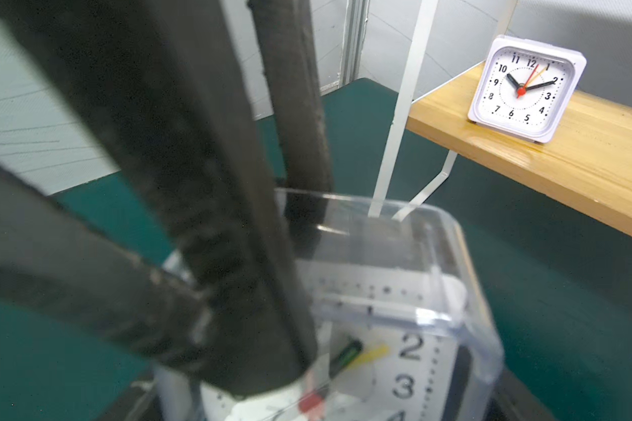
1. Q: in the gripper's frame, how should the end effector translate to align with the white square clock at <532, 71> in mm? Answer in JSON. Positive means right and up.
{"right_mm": 148, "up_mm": 37}
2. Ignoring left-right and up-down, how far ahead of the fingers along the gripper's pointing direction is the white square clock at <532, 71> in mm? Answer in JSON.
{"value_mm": 178}
